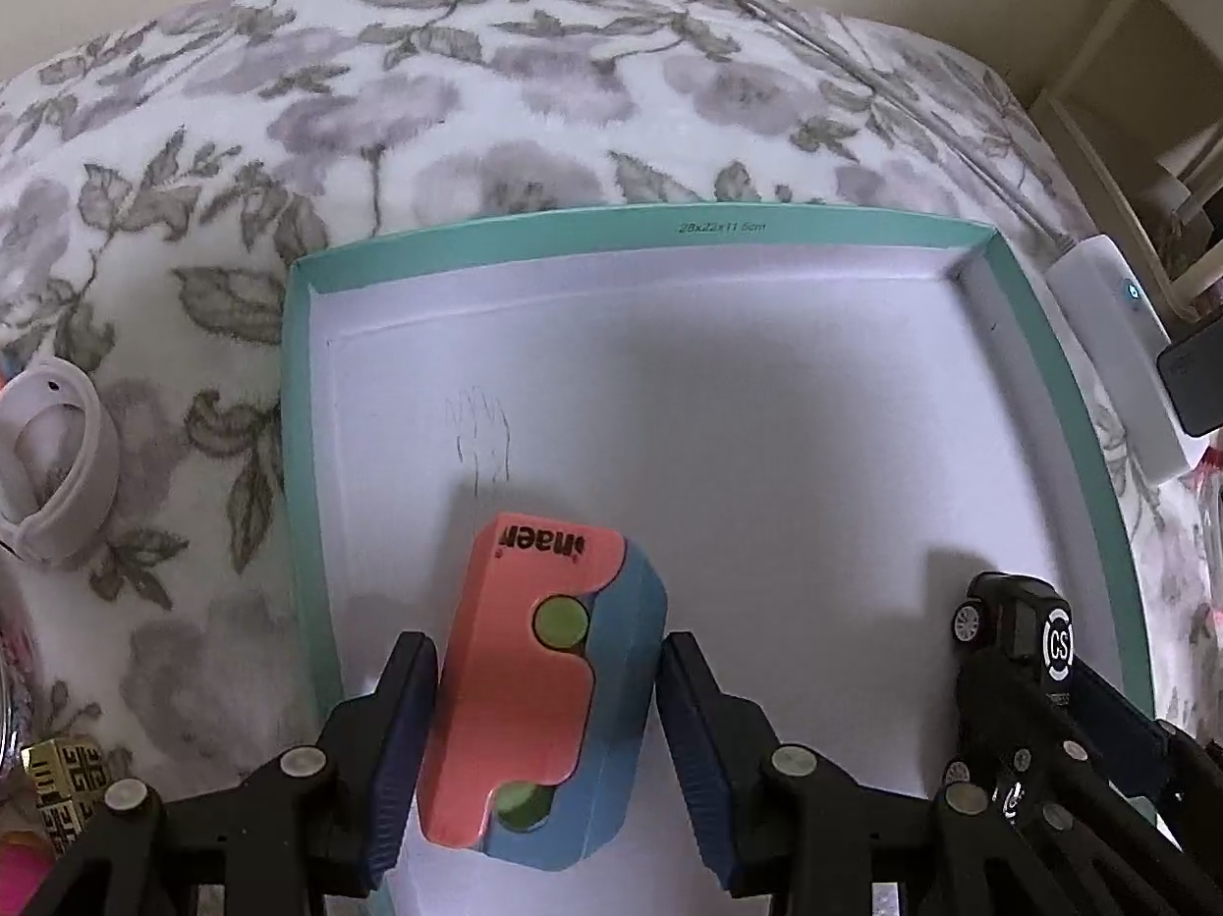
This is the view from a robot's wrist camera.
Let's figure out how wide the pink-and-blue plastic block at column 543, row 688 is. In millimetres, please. Best guess: 41 millimetres.
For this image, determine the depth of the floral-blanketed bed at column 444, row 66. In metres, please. Roughly 0.195 metres.
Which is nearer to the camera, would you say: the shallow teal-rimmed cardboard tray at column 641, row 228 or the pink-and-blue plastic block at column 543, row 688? the pink-and-blue plastic block
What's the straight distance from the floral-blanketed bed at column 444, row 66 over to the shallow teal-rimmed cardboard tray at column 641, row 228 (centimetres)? Close to 13.0 centimetres.
